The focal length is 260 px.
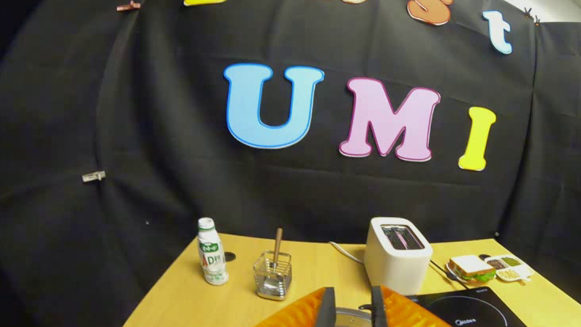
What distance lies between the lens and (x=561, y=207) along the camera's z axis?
0.582 meters

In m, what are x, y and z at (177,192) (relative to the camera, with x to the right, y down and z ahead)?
(-0.420, 0.110, 0.863)

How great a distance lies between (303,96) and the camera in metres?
0.798

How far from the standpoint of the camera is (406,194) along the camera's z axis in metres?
0.838

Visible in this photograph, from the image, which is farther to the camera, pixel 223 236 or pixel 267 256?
pixel 223 236

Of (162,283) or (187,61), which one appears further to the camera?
(187,61)

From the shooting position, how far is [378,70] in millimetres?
775

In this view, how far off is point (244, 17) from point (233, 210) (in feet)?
2.529

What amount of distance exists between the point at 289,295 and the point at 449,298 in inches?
14.93

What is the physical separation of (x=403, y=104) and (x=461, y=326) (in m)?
0.776

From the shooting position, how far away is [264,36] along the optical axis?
763 millimetres

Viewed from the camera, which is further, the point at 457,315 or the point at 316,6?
the point at 316,6

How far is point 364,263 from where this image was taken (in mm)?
659

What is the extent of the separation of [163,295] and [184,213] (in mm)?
426

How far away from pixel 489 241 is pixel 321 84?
3.059ft

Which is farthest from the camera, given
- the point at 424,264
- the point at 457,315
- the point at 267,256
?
the point at 267,256

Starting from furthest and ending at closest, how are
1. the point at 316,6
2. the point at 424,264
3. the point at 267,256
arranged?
the point at 316,6 → the point at 267,256 → the point at 424,264

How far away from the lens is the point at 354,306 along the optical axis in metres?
0.497

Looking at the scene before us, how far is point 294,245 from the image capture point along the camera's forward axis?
0.810 metres

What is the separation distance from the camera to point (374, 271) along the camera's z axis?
558mm

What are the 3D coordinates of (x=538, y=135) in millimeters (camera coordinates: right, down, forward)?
(1085, -163, 719)

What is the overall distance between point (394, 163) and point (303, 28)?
0.625 metres

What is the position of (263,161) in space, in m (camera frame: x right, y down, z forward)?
(-0.093, -0.009, 0.848)
